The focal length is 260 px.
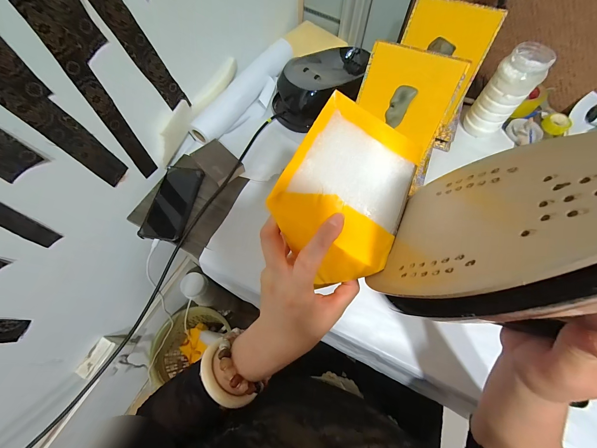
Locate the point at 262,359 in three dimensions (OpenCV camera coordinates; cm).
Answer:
(-3.5, 13.0, 24.8)

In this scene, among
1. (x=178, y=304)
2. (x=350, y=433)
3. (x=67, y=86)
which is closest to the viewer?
(x=350, y=433)

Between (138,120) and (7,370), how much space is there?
503 millimetres

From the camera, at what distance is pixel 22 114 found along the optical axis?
1.066ft

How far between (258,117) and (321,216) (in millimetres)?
501

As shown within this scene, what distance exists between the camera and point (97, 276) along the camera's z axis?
0.523m

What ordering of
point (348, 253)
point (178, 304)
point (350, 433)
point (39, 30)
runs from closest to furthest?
point (348, 253) < point (350, 433) < point (39, 30) < point (178, 304)

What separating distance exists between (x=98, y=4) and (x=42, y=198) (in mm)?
285

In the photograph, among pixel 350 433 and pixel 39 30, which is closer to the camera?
pixel 350 433

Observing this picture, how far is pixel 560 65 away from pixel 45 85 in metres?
0.973

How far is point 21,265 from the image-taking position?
1.312 feet

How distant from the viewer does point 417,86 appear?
42.9 centimetres

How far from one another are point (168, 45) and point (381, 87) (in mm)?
388

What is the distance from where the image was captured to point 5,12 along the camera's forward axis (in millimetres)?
277

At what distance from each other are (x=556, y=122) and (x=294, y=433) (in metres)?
0.822

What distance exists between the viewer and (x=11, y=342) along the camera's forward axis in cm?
43.8

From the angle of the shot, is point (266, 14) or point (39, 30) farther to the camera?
point (266, 14)

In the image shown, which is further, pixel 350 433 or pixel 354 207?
pixel 350 433

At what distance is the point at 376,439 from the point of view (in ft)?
0.874

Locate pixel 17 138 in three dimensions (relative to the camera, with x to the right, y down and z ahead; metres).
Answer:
(-0.361, -0.110, 0.330)

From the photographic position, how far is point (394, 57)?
1.381 feet

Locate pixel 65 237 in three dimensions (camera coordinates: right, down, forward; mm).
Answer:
(-398, 23, 438)

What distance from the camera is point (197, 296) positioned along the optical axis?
0.777 m
